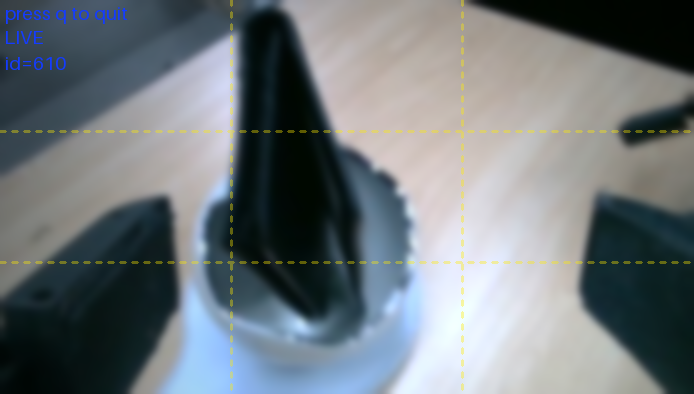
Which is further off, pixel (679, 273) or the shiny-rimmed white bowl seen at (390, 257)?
the shiny-rimmed white bowl seen at (390, 257)

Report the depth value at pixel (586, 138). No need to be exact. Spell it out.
forty-four centimetres

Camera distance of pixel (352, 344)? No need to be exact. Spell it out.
twenty-six centimetres

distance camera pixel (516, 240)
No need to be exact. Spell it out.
thirty-seven centimetres

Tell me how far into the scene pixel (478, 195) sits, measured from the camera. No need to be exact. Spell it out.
forty centimetres

